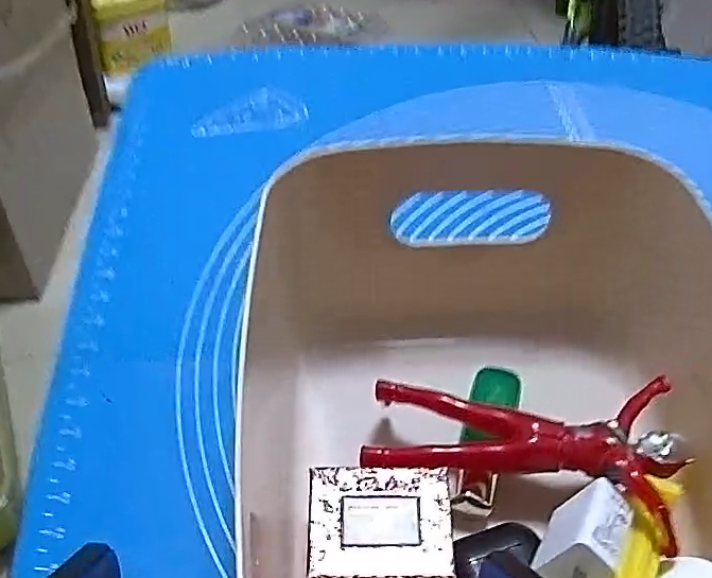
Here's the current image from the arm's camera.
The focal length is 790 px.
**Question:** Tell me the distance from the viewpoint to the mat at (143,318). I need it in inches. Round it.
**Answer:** roughly 18 inches

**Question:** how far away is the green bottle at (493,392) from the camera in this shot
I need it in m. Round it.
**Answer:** roughly 0.38 meters

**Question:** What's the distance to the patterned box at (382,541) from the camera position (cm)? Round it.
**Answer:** roughly 30 centimeters

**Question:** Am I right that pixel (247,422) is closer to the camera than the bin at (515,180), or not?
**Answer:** yes

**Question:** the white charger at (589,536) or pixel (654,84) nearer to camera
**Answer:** the white charger at (589,536)

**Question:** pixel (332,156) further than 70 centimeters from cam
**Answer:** no

